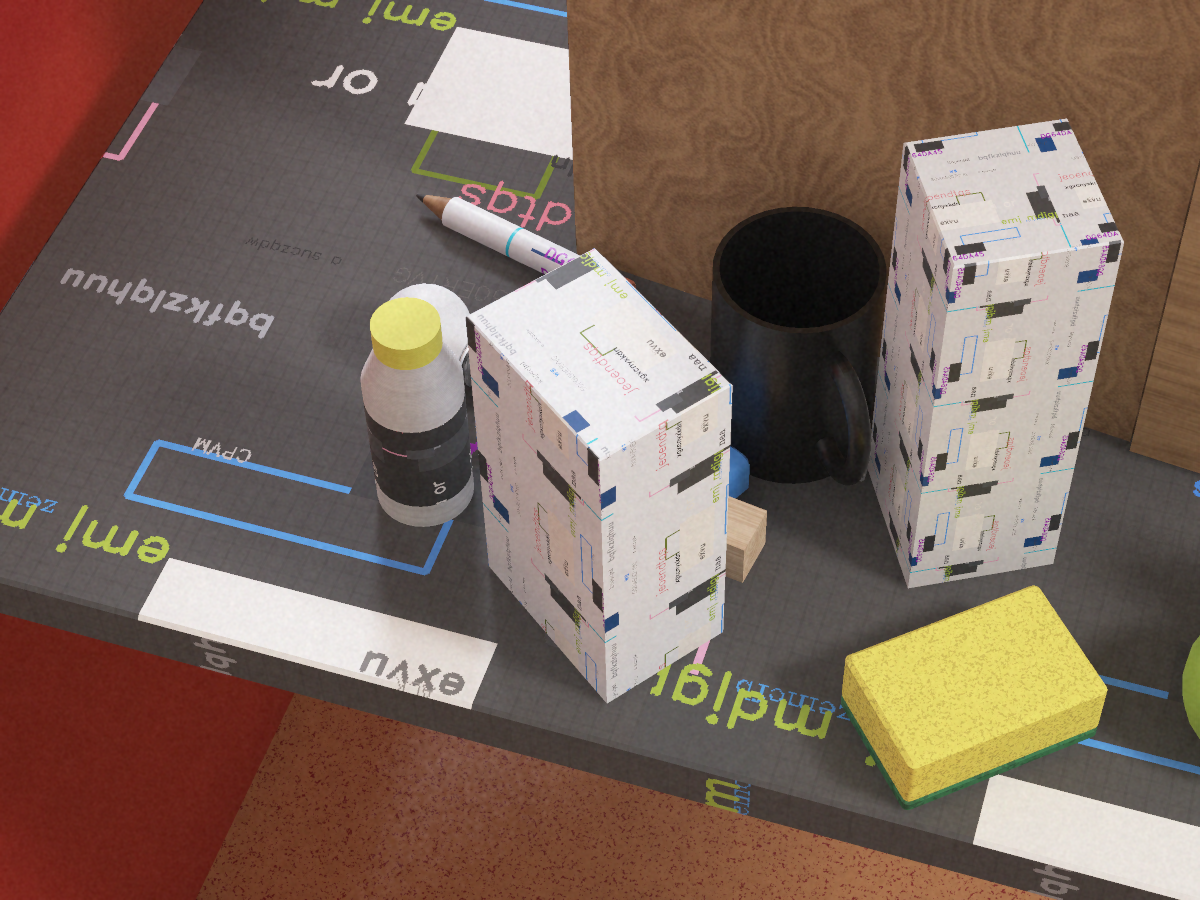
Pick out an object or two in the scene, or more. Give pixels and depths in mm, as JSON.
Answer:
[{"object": "box", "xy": [988, 347], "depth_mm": 925}, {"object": "sponge", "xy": [971, 696], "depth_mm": 967}]

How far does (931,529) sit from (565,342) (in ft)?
0.650

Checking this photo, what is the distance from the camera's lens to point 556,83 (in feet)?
4.124

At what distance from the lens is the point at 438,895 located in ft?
5.843

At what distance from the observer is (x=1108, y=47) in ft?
3.064

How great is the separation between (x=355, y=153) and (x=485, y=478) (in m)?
0.290

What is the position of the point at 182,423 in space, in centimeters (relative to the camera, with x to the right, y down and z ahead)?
(-19.7, -1.3, 111.3)

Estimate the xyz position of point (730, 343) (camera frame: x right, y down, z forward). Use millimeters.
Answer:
(57, -47, 1031)

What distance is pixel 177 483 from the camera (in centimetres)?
109.1

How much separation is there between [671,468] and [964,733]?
0.546 ft

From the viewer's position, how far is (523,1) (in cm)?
129.9

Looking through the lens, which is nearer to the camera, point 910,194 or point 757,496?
point 910,194

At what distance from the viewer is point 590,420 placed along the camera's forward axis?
0.892 metres

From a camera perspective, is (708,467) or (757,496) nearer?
(708,467)

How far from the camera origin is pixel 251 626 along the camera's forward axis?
3.410 feet

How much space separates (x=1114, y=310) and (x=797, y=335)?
147mm

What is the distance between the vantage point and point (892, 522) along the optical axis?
1054 millimetres
